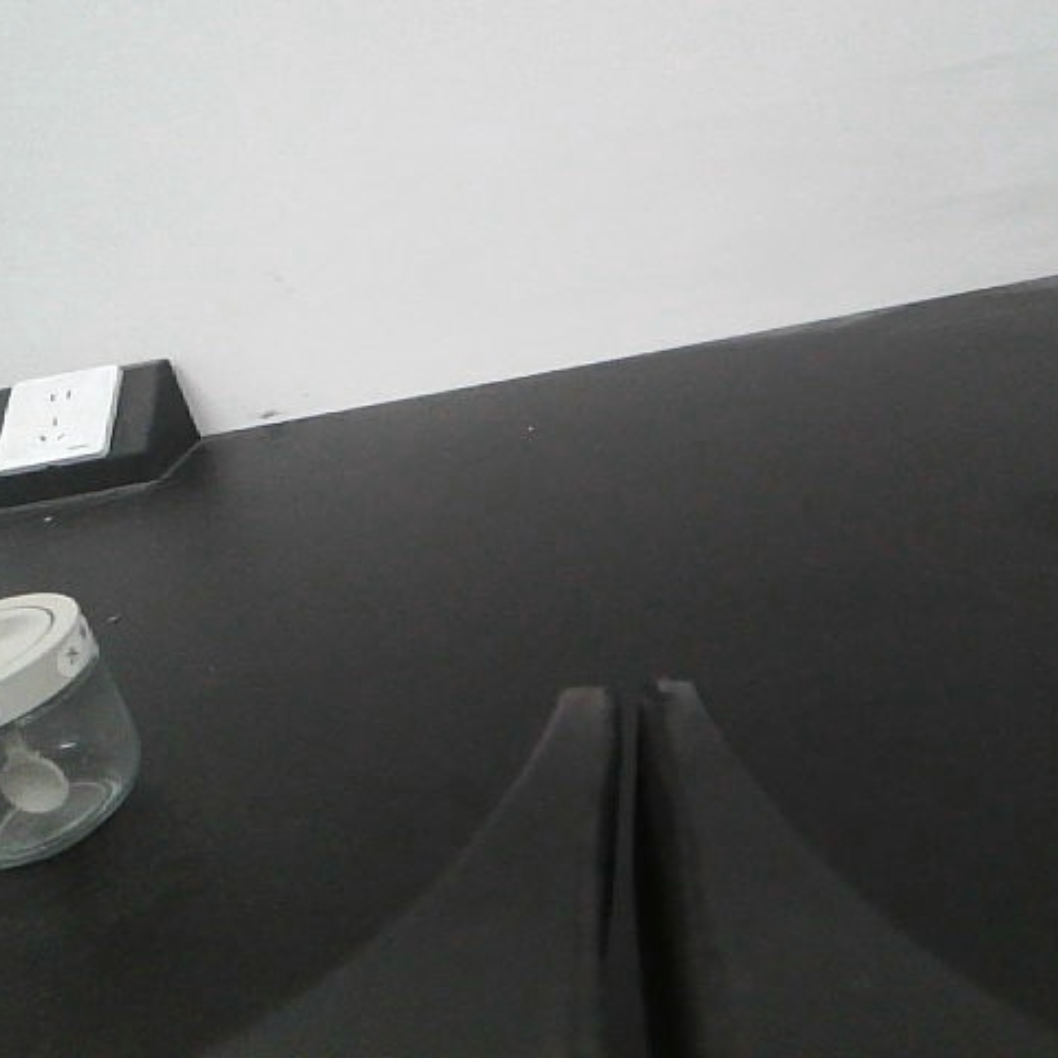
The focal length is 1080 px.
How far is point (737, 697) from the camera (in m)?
0.419
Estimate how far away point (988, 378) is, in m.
0.674
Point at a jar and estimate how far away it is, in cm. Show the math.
Location: (12, 735)
Edge pixels: (30, 594), (30, 862)
Size in pixels = 862 − 594 = 268 px
Real size ≈ 10.2 cm
Depth = focal length × real size ÷ size in pixels = 1080 × 10.2 ÷ 268 = 41.1 cm
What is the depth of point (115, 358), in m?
0.859
